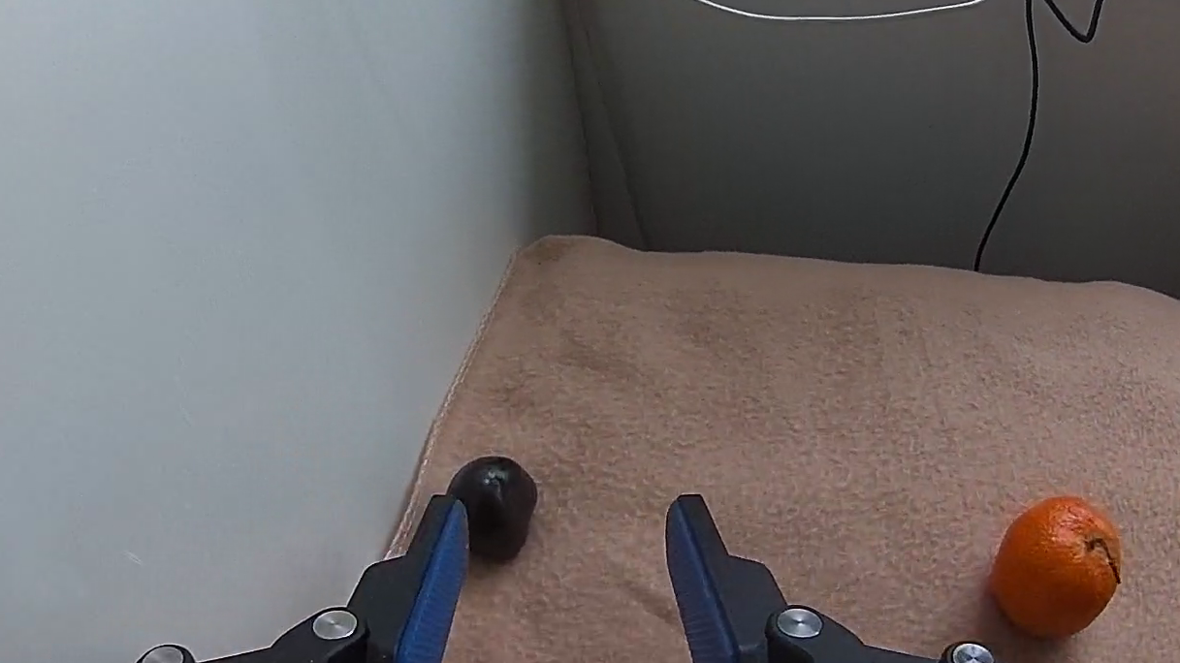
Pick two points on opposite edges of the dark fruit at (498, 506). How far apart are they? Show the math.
True size: about 2.8 cm
Edge pixels: (481, 457), (516, 556)
Size in pixels = sqrt((516 - 481)^2 + (556 - 457)^2) = 105 px
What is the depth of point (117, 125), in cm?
6.5
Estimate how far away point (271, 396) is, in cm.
10.9
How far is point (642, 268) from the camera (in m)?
0.227
